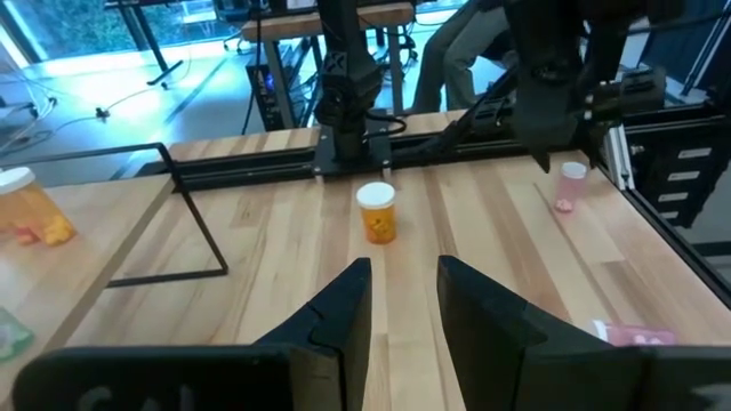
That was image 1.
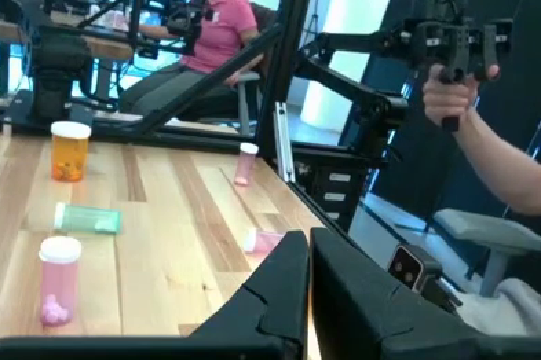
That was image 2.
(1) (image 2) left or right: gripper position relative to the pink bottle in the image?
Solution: right
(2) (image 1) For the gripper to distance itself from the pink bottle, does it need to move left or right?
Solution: left
